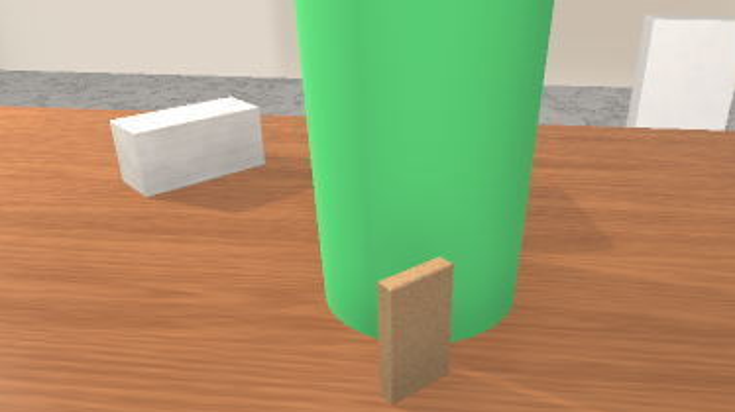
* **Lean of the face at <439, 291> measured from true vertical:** 0°
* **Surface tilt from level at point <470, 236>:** 88°
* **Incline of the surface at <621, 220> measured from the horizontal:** 0°
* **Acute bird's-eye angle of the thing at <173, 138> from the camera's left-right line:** 41°
